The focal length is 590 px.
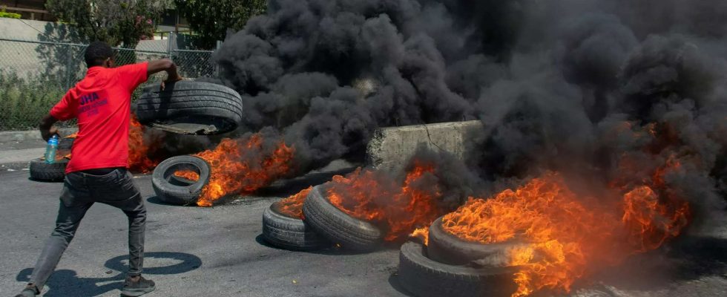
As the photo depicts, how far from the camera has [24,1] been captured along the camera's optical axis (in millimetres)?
23266

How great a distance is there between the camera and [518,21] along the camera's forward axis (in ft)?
41.7

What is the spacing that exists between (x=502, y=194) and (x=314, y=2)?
22.8 feet

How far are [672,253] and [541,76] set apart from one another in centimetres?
306

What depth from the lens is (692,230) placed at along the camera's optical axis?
572 cm

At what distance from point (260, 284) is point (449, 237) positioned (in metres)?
1.65

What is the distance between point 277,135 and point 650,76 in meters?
5.33

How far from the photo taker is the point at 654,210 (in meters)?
5.12

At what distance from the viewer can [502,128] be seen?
7.20m

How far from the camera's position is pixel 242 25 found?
1909 centimetres

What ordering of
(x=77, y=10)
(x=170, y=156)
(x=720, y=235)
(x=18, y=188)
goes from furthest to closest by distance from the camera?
(x=77, y=10), (x=170, y=156), (x=18, y=188), (x=720, y=235)

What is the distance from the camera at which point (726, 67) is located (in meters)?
5.90

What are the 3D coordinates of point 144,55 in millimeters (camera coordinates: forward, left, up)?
(17750, 6555, 2784)

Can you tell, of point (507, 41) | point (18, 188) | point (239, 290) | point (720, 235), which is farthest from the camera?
point (507, 41)

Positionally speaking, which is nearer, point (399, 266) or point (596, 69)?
point (399, 266)

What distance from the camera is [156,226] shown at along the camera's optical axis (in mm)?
6848

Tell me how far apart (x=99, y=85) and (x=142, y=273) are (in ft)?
5.67

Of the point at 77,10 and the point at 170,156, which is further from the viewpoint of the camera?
the point at 77,10

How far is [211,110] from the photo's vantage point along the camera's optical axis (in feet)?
22.1

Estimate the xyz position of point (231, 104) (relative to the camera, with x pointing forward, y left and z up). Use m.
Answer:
(7.00, 1.55, 0.52)

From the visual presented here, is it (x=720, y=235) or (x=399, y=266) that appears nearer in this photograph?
(x=399, y=266)

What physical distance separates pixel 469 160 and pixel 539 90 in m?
1.21

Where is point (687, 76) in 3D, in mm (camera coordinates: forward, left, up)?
(5992, -3269, 723)
